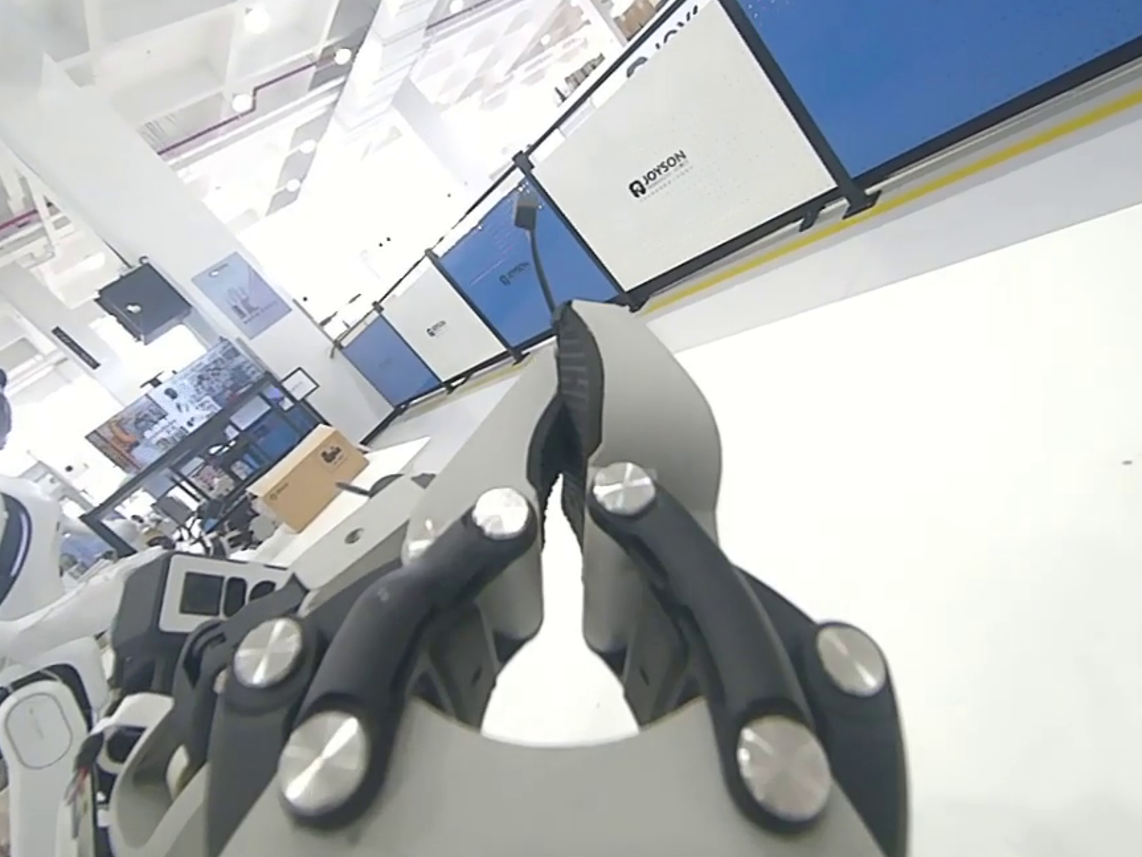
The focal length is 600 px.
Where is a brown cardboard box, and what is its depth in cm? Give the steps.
Position in the image: (297, 488)
Opposite edges: (271, 514), (347, 438)
Span in pixels = √((347 − 271)² + (514 − 438)²) = 107 px
True span ≈ 27.1 cm
Distance = focal length × true span / span in pixels = 600 × 27.1 / 107 = 152.0 cm
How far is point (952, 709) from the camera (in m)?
0.22
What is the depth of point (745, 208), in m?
2.51
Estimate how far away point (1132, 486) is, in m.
0.24
